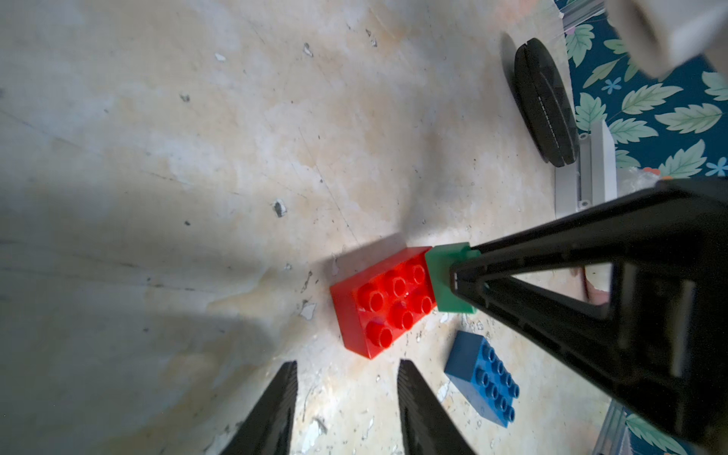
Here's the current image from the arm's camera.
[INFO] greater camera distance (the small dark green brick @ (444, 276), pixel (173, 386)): the small dark green brick @ (444, 276)
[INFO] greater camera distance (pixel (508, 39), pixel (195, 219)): pixel (508, 39)
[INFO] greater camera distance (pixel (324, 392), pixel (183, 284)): pixel (324, 392)
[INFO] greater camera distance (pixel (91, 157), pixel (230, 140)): pixel (230, 140)
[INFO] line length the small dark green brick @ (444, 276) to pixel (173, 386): 12 centimeters
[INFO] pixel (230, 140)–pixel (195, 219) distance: 3 centimeters
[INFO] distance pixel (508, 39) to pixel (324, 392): 42 centimeters
